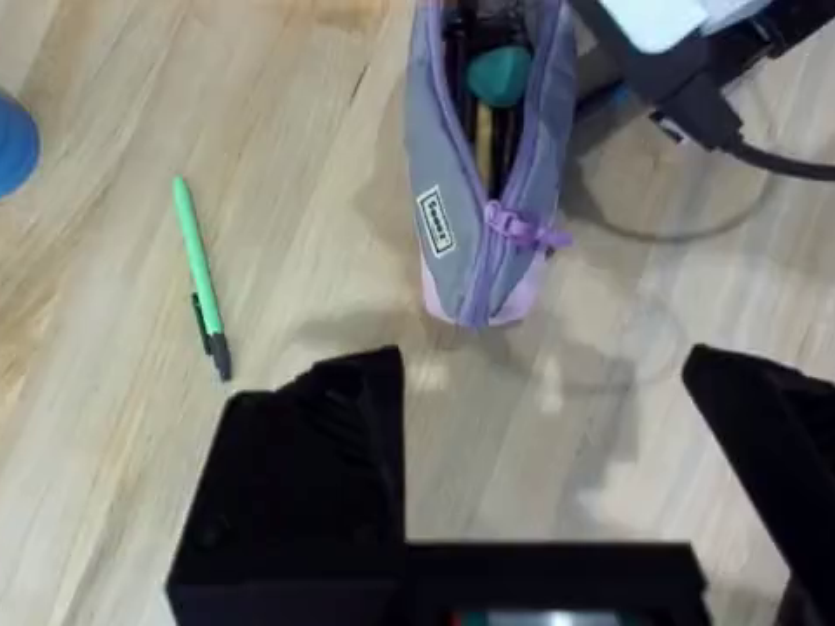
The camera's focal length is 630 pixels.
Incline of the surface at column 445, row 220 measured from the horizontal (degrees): 58
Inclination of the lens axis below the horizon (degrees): 84
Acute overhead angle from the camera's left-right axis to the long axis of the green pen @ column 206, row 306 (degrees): 74
